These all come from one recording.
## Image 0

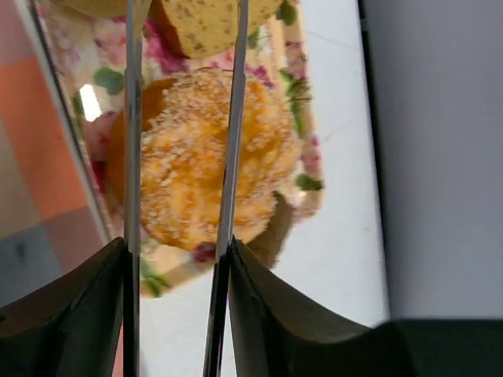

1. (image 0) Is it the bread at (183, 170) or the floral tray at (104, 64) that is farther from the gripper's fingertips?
the floral tray
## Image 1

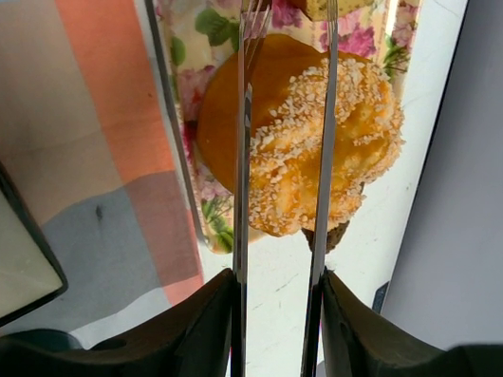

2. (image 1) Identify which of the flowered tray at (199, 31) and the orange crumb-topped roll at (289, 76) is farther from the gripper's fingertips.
the flowered tray
